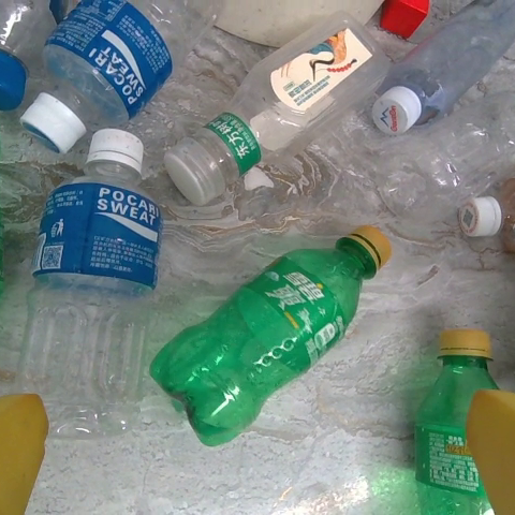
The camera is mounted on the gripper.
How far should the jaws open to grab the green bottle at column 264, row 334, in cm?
5.6
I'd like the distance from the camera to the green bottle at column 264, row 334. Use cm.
21.4
